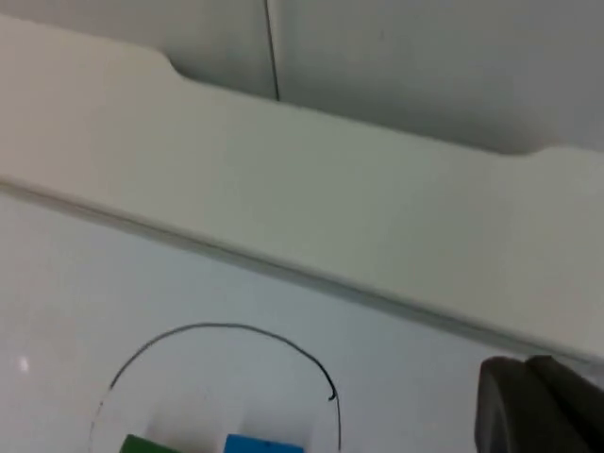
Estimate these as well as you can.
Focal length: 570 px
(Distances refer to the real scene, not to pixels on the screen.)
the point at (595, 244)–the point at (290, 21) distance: 33.1 cm.
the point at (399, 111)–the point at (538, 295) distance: 23.0 cm.
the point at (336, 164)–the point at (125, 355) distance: 25.0 cm.
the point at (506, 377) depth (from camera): 10.6 cm.
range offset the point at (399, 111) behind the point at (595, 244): 9.8 cm.
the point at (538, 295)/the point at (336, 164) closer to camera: The point at (538, 295).
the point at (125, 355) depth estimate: 44.9 cm.
